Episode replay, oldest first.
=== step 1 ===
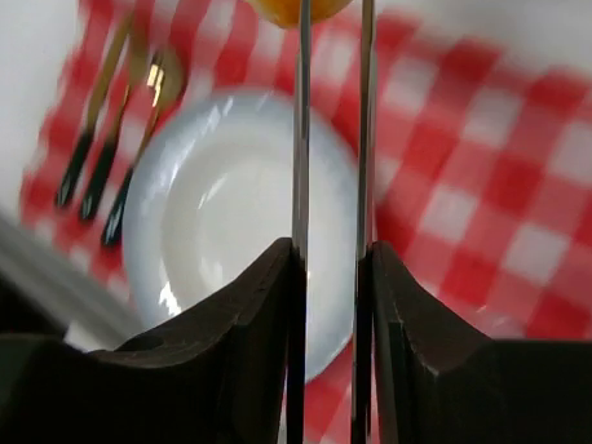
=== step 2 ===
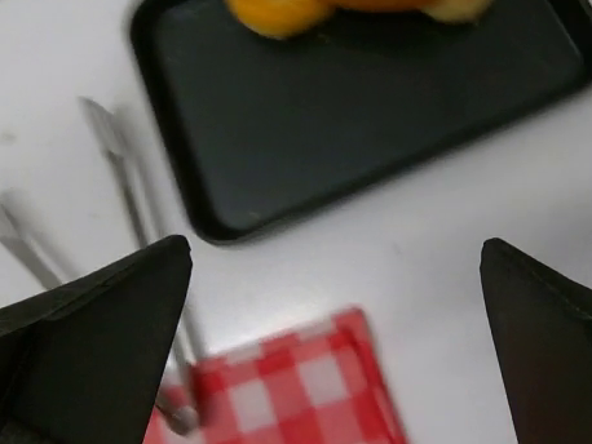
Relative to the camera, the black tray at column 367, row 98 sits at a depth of 39.0 cm.
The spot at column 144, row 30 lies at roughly 44.1 cm from the camera.
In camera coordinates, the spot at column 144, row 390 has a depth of 12.7 cm.
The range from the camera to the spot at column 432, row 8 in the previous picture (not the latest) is 31.4 cm.
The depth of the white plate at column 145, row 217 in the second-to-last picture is 40.2 cm.
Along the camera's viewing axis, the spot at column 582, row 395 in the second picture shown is 8.1 cm out.
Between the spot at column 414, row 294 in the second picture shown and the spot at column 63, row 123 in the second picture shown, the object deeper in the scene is the spot at column 63, row 123 in the second picture shown.
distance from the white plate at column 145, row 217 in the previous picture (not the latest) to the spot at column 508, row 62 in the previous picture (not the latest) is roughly 28.2 cm
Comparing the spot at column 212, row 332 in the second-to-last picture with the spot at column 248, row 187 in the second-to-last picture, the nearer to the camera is the spot at column 212, row 332 in the second-to-last picture.
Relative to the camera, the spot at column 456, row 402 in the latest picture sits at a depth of 34.5 cm.
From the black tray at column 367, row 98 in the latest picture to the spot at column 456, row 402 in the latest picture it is 23.1 cm.
